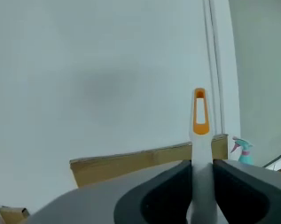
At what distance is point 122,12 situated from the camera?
440mm

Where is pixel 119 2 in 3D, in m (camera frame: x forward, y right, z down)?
(0.434, -0.114, -0.396)

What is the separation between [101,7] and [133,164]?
1.862 ft

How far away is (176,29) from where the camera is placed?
0.45m

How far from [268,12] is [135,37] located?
115.7cm

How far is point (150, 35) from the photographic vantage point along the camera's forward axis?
1.482ft

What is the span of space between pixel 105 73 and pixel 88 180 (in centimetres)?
37.4

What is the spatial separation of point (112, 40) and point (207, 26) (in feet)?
1.25

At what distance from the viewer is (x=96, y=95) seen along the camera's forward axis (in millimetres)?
473

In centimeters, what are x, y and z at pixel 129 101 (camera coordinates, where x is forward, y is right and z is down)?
(47.8, -3.6, -3.6)

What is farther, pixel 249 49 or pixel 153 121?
pixel 249 49

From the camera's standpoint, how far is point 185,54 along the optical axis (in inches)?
18.15

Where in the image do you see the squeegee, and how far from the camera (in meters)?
(200,135), 0.110 meters

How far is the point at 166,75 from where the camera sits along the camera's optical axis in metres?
0.47

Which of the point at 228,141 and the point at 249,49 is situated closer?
the point at 228,141

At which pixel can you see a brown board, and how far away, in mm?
(135,162), 483 mm

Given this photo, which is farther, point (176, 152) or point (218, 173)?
point (176, 152)

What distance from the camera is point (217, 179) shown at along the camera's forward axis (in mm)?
87

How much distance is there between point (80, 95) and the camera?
47.3 centimetres
